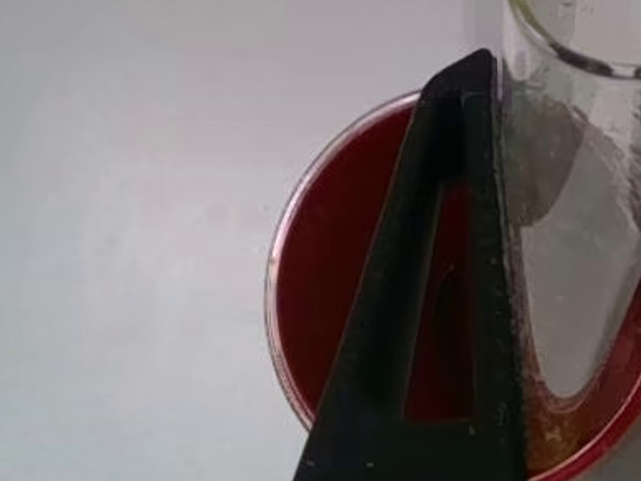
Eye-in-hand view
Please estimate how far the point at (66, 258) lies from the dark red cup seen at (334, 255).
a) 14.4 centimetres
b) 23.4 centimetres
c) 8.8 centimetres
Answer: a)
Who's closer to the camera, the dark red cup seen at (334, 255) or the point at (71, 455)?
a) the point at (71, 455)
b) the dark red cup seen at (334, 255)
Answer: b)
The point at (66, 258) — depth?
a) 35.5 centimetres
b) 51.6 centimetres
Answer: a)
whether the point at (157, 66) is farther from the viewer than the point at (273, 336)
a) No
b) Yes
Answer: b)
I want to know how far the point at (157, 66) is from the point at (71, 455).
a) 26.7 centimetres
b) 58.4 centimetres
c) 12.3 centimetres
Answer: c)
